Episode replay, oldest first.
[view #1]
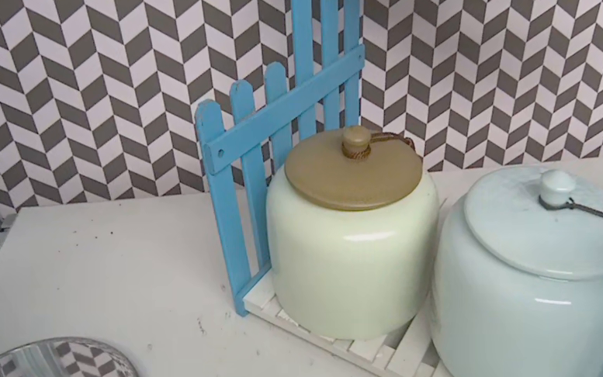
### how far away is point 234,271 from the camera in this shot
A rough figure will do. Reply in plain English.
Point 234,271 sits 0.43m from the camera.

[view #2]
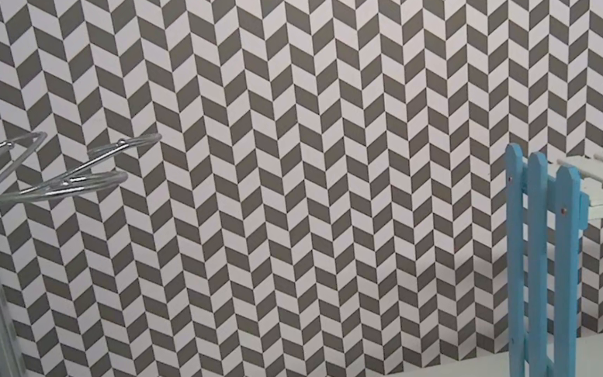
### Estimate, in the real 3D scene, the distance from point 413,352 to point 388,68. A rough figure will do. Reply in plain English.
Measured in 3D, the distance from point 413,352 to point 388,68 is 0.34m.

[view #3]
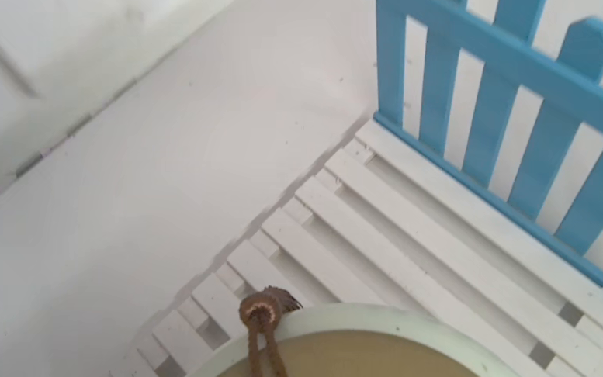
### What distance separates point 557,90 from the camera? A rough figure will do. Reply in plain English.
From the viewpoint of this photo, point 557,90 is 0.25m away.

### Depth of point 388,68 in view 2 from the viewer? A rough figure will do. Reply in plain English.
The image puts point 388,68 in view 2 at a depth of 0.59m.

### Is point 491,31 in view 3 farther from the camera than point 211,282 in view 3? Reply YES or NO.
NO

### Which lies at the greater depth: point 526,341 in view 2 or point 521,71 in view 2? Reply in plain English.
Of point 526,341 in view 2 and point 521,71 in view 2, the camera is farther from point 521,71 in view 2.

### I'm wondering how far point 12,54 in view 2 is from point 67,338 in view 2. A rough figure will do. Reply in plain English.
The 3D distance between point 67,338 in view 2 and point 12,54 in view 2 comes to 0.31m.

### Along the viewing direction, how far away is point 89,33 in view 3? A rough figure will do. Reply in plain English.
Point 89,33 in view 3 has a depth from the camera of 0.08m.

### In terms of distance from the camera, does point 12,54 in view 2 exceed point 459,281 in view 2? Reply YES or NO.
NO

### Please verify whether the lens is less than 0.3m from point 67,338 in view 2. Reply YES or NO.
NO

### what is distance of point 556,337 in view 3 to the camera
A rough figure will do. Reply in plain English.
Point 556,337 in view 3 sits 0.31m from the camera.

